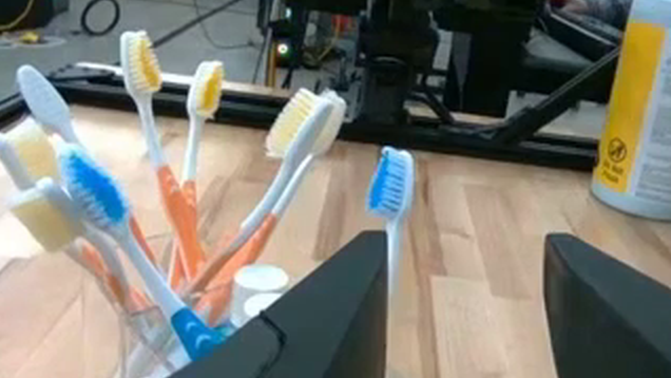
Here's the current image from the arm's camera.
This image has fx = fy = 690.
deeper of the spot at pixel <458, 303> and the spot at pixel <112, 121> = the spot at pixel <112, 121>
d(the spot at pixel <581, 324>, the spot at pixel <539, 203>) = 427 millimeters
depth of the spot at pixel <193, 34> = 3247 millimeters
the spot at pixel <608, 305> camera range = 78 millimeters
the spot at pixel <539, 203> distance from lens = 497 millimeters
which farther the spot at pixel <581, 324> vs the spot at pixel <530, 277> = the spot at pixel <530, 277>
